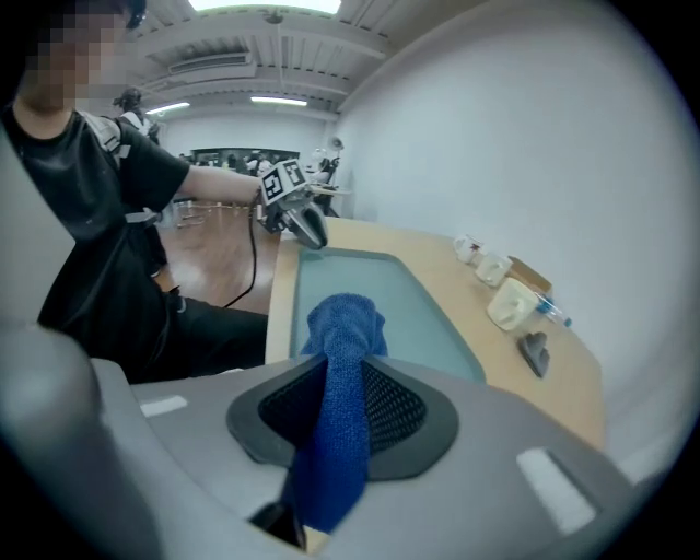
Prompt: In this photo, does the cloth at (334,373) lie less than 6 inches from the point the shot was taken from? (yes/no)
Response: yes

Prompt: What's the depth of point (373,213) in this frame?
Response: Close to 1900 millimeters.

